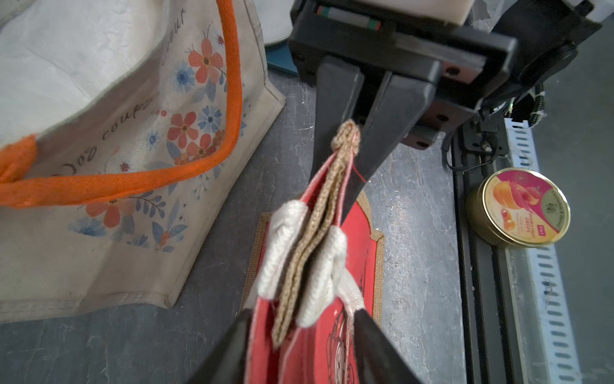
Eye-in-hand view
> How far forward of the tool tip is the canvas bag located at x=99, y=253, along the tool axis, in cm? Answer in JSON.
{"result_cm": 8.2}
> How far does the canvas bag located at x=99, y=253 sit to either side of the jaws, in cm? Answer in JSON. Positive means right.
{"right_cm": -17.8}
